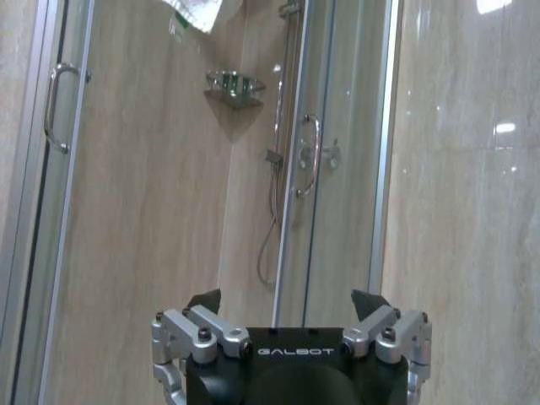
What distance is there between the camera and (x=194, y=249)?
1433mm

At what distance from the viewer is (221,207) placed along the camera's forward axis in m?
1.544

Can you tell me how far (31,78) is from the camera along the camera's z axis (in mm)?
929

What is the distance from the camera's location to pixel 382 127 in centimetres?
92.5

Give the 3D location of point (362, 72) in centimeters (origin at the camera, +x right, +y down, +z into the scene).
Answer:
(33.8, -38.5, 104.8)

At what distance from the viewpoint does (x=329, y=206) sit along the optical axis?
44.22 inches

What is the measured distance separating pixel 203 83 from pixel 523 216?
1.350 meters

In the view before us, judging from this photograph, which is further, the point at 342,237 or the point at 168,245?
the point at 168,245

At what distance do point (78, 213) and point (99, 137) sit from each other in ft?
0.774

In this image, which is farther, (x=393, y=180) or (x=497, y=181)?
(x=393, y=180)

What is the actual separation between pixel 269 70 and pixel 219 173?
492 mm

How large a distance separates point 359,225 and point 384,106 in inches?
12.83

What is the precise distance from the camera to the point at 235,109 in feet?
5.072

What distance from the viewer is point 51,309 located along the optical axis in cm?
62.0

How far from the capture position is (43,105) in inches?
36.12

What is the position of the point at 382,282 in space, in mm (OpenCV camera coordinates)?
(370, 191, 932)

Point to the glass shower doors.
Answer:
[337, 161]

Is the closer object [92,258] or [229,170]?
[92,258]
